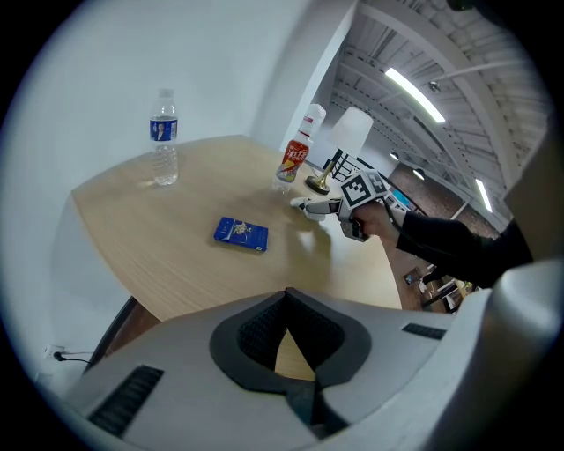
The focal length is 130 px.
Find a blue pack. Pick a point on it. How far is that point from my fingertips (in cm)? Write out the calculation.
Where the fingertips would meet: at (292, 284), depth ≈ 11.0 cm
Blue pack: at (240, 233), depth ≈ 25.5 cm
Forward = object depth - fingertip depth = 25.5 - 11.0 = 14.5 cm
Right of the fingertips ≈ -9.4 cm
Down from the fingertips ≈ -3.2 cm
Total distance = √(forward² + right² + down²) = √(14.5² + (-9.4)² + (-3.2)²) = 17.6 cm
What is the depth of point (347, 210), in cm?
28.0
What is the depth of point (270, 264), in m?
0.246
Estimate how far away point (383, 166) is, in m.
4.740
